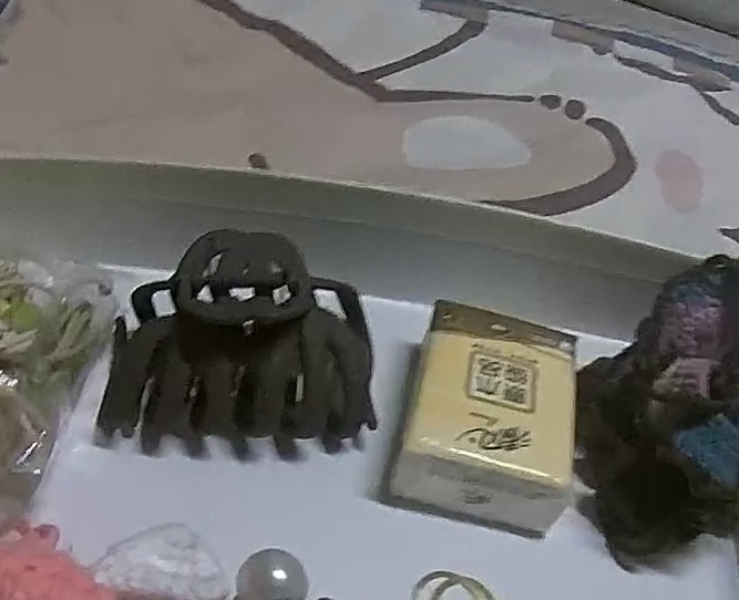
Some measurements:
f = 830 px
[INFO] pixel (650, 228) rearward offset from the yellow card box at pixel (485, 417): 5 inches
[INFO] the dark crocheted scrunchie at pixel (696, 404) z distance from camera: 10 inches
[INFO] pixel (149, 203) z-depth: 12 inches
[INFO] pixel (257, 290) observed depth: 10 inches
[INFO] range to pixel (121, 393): 10 inches
